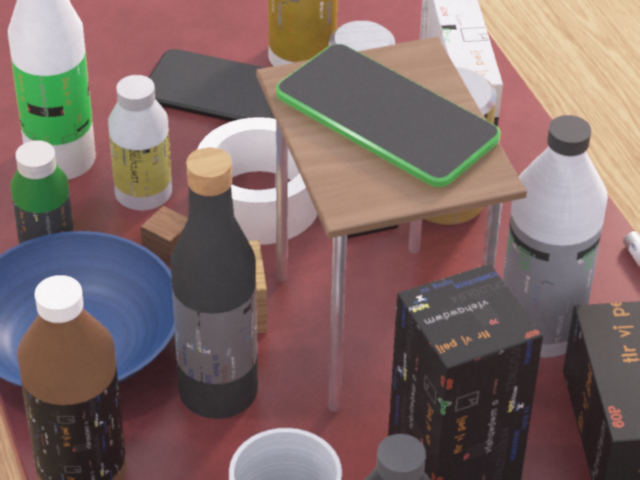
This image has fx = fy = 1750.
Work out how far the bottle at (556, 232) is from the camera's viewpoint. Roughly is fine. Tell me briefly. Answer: Roughly 1.3 metres from the viewpoint.
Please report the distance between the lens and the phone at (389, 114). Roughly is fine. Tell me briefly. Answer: 1.2 metres from the camera.
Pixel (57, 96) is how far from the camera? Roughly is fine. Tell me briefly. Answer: Approximately 1.4 metres.
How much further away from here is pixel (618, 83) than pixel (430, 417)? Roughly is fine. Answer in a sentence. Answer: Pixel (618, 83) sits 1.4 metres further back.
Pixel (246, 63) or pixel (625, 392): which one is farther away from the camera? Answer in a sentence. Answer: Pixel (246, 63) is deeper.
